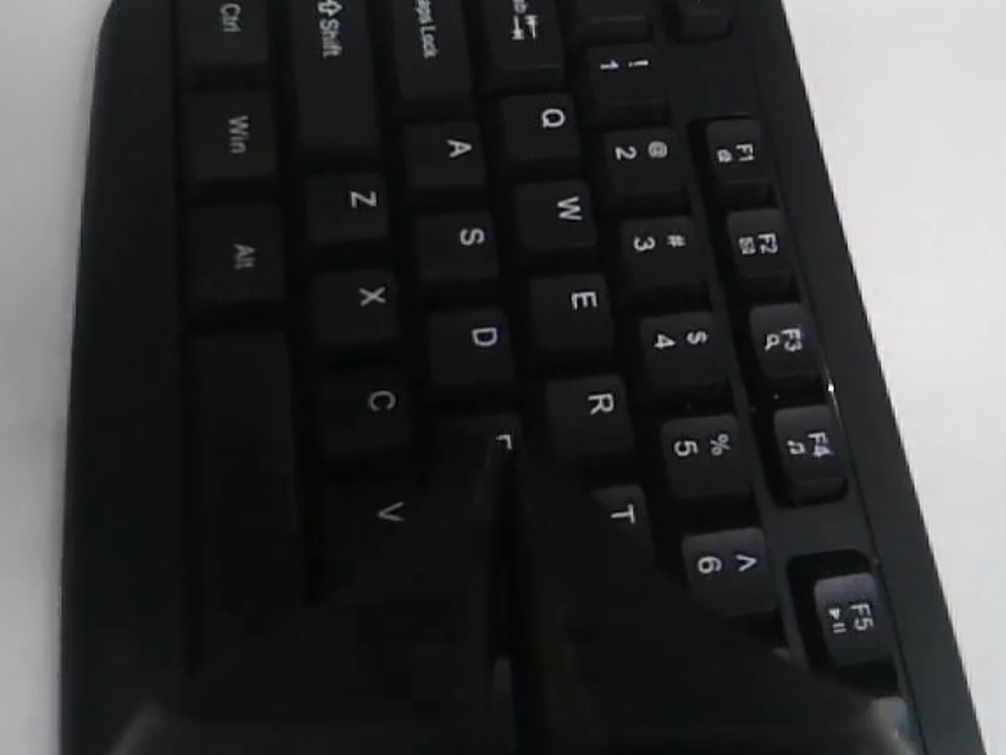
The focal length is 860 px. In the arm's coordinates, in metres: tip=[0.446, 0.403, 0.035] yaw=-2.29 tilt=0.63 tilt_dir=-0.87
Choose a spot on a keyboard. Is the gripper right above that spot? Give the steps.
Keyboard: at (415, 205)
Going straight down, the gripper lands at: (485, 539)
Error right in the picture ≈ -0.013 m
Error up in the picture ≈ 0.059 m
Picture right, in the arm's axes = (cos(yaw), sin(yaw)) = (cos(-2.29), sin(-2.29)) = (-0.659, -0.752)
Picture up, in the arm's axes = (-sin(yaw), cos(yaw)) = (0.752, -0.659)
Move = error right · picture right + error up · picture up = -0.013 · (-0.659, -0.752) + 0.059 · (0.752, -0.659) = (0.053, -0.029) m
Goal = tip + move = (0.446, 0.403) + (0.053, -0.029) = (0.499, 0.374) m
Length of the move = √(0.053² + (-0.029)²) = 0.060 m
Lined up (within 0.02 m)? 0.060 ≥ 0.02, so no
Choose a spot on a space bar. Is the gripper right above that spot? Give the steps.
Space bar: at (252, 571)
Going straight down, the gripper lands at: (485, 539)
Error right in the picture ≈ -0.036 m
Error up in the picture ≈ -0.005 m
Picture right, in the arm's axes = (cos(yaw), sin(yaw)) = (cos(-2.29), sin(-2.29)) = (-0.659, -0.752)
Picture up, in the arm's axes = (-sin(yaw), cos(yaw)) = (0.752, -0.659)
Move = error right · picture right + error up · picture up = -0.036 · (-0.659, -0.752) + (-0.005) · (0.752, -0.659) = (0.020, 0.030) m
Goal = tip + move = (0.446, 0.403) + (0.020, 0.030) = (0.466, 0.433) m
Length of the move = √(0.020² + 0.030²) = 0.036 m
Lined up (within 0.02 m)? 0.036 ≥ 0.02, so no
